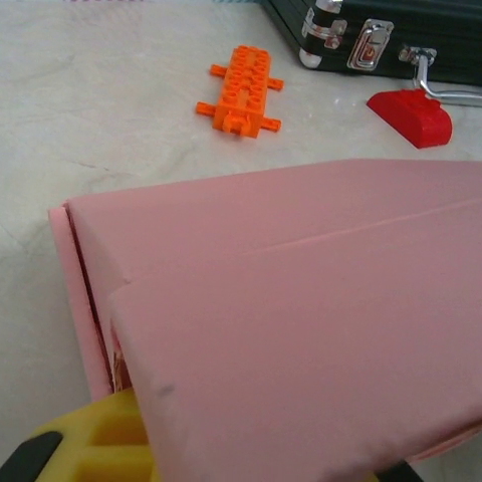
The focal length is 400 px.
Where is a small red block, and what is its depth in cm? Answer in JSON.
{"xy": [418, 115], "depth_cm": 28.9}
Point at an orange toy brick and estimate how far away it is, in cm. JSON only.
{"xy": [239, 110], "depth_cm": 25.7}
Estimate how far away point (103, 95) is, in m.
0.277
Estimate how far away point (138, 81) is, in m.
0.298
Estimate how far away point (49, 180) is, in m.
0.212
